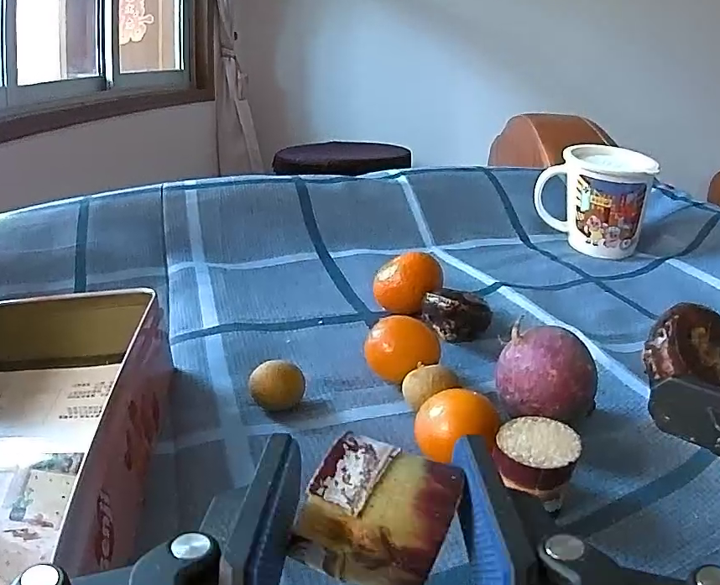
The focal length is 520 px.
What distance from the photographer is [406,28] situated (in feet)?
7.708

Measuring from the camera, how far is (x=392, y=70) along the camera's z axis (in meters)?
2.451

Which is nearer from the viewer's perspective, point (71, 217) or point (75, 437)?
point (75, 437)

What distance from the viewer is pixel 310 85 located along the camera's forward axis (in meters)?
2.550

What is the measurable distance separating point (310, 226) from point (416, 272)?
15.7 cm

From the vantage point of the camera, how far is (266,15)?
2425mm

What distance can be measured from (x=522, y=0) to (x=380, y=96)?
889 millimetres

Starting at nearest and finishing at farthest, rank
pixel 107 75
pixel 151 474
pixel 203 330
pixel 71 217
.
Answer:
pixel 151 474 → pixel 203 330 → pixel 71 217 → pixel 107 75

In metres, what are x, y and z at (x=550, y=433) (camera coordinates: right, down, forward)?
(0.074, 0.054, 0.186)

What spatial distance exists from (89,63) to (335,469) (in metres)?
1.998

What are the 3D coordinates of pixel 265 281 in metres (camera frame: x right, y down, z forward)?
(-0.072, -0.008, 0.390)

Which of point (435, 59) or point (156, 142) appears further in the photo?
point (435, 59)

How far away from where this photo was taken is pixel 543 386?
8.25 inches

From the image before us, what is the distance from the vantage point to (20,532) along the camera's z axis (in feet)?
0.521

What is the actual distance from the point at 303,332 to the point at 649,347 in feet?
0.729

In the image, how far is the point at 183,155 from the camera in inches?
84.92

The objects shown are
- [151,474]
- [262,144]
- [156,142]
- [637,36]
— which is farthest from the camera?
[262,144]

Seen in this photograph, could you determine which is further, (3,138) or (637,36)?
(637,36)

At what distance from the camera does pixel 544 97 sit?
7.705 ft

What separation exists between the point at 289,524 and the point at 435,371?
0.153 metres

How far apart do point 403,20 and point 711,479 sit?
102.16 inches

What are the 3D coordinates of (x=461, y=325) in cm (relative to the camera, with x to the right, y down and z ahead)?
(6.2, 2.0, 30.8)

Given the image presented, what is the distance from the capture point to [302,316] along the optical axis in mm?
345
